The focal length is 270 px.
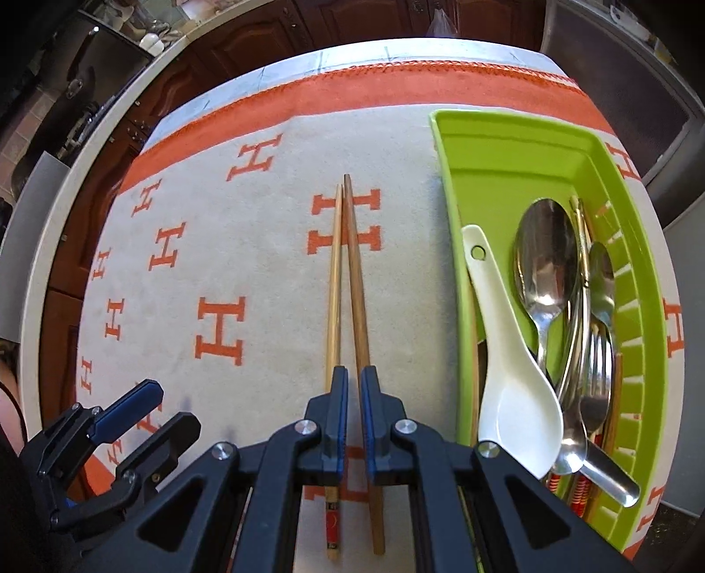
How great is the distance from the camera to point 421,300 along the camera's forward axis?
140 mm

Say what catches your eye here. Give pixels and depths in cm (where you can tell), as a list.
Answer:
- grey appliance (617, 84)
- white ceramic spoon (507, 362): 10.8 cm
- green utensil tray (507, 159): 13.2 cm

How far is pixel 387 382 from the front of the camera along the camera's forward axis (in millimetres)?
134

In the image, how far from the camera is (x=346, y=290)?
151mm

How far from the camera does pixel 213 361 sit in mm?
161

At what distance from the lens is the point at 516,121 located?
107 mm

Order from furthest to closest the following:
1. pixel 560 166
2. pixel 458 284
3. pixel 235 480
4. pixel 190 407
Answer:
pixel 190 407 > pixel 560 166 > pixel 458 284 > pixel 235 480

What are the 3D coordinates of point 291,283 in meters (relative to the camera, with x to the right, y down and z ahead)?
(-0.037, -0.013, 0.160)

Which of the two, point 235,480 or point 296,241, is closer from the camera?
point 235,480

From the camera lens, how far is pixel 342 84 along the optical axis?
203 mm

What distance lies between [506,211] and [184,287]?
0.235 metres

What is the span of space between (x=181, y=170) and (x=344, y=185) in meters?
0.210

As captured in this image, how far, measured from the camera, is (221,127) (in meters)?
0.233

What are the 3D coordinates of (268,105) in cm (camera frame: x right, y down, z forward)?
(-9.2, -21.3, 22.1)

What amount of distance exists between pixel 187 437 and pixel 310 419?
76mm

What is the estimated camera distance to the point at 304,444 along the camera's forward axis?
0.072 m

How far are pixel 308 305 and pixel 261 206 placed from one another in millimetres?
88

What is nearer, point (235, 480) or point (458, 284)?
point (235, 480)
